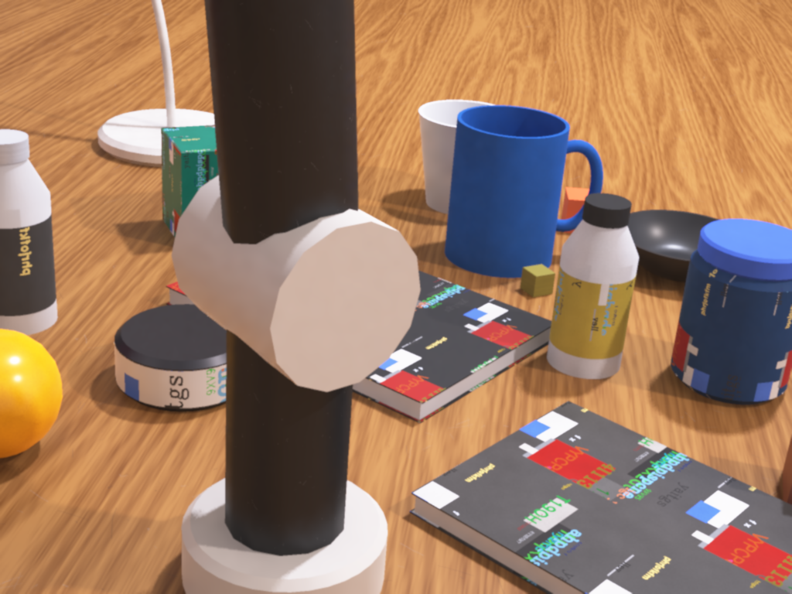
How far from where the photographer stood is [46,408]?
2.068ft

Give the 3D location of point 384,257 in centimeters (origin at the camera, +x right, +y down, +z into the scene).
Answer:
(-0.5, -1.6, 47.5)

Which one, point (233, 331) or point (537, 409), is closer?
point (233, 331)

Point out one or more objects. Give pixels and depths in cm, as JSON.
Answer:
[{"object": "bottle", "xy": [594, 291], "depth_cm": 75.0}, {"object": "can", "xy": [172, 359], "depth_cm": 69.0}]

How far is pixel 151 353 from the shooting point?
0.695 meters

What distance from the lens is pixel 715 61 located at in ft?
5.447

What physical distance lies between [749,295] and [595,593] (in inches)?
9.86

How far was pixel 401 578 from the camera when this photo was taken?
0.577m

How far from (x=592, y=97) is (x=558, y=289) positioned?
718 mm

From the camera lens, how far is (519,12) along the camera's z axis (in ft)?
6.171

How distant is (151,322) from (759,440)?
0.384 meters

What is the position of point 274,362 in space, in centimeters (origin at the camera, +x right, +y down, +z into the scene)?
(-4.8, 2.6, 46.4)

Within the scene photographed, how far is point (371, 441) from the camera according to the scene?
689 millimetres

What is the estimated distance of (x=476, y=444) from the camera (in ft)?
2.276

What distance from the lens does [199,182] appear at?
90.8cm

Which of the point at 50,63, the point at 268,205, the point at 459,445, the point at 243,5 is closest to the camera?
the point at 243,5

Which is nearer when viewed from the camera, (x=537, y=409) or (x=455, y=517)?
(x=455, y=517)

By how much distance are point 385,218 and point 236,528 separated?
516 millimetres
